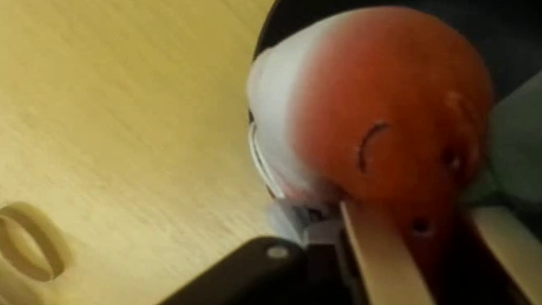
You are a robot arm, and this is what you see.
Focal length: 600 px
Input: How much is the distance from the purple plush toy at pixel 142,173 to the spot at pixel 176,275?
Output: I can't find the purple plush toy in this picture.
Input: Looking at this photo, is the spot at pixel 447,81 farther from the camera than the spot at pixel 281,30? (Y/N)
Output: N
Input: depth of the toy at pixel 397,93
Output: 5.0 inches
